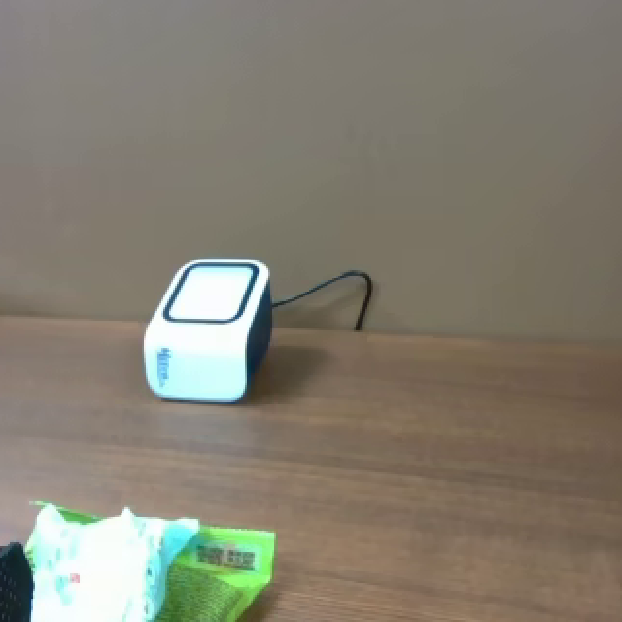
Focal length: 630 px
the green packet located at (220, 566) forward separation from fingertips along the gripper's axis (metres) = 0.176
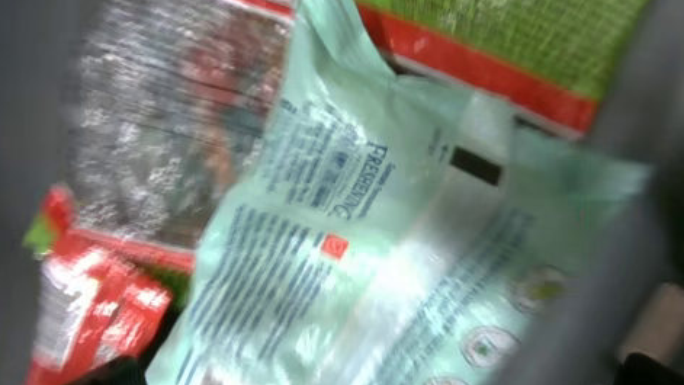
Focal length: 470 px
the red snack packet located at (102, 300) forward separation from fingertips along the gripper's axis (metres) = 0.066
